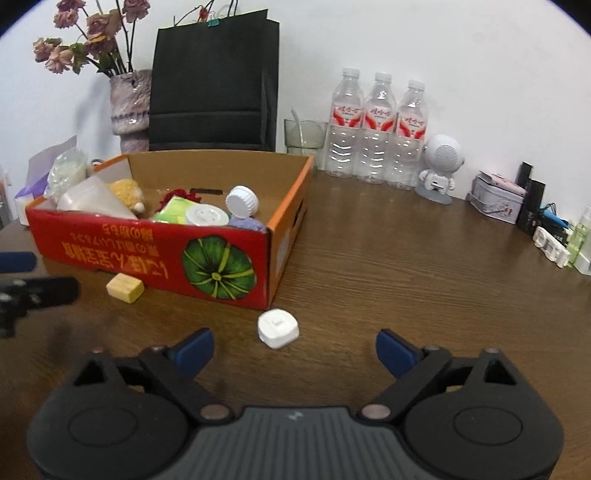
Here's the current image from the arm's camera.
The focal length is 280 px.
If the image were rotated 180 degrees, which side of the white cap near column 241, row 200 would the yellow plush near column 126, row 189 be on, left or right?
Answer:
Right
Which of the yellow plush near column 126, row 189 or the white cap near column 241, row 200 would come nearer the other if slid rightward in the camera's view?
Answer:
The yellow plush
